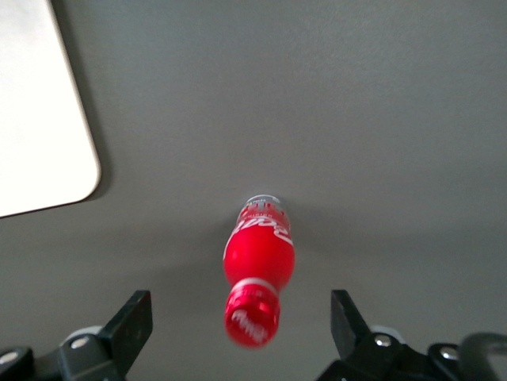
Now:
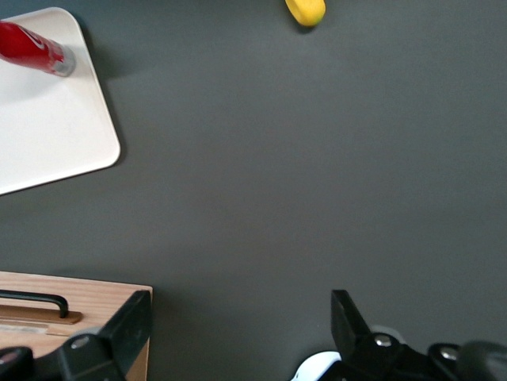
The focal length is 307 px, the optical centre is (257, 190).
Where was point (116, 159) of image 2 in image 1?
[93, 188]
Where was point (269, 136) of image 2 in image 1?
[366, 162]
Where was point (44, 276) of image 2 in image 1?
out of view
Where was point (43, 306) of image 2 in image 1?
out of view
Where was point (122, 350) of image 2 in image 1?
on the gripper
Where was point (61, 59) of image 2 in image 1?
out of view
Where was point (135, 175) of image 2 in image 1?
[127, 219]
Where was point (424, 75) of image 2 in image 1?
out of view
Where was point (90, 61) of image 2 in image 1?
[55, 14]
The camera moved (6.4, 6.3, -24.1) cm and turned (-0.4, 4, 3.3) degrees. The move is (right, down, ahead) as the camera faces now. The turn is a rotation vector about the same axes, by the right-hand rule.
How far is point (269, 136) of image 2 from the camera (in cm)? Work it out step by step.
Match in image 1: (366, 162)
Lens distortion: small
Corrected for the turn = (366, 162) rotated by (0.4, -4, -3.3) degrees = (341, 155)
Disparity in x = 341 - 269 = 72 px
Pixels from centre = 341 - 257 = 84 px
Depth = (focal length * move right - pixels from centre * move ahead) / disparity = (307 * 6.4 - 84 * (-24.1)) / 72 = (1964.8 - (-2024.4)) / 72 = 3989.2 / 72 = 55.4 cm
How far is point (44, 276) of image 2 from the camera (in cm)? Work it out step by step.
Match in image 1: out of view, so can't triangulate
Depth by eye ~ 55.7 cm
